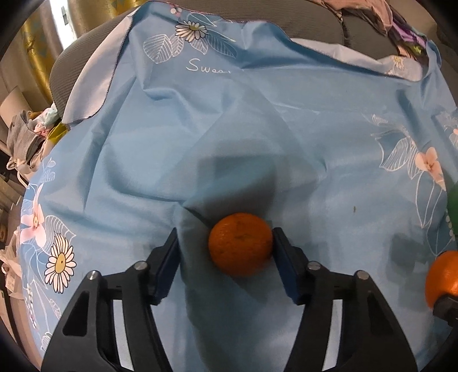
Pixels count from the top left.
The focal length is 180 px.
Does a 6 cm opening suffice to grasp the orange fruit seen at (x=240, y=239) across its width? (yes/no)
yes
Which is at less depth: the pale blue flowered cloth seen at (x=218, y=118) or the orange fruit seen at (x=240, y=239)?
the orange fruit
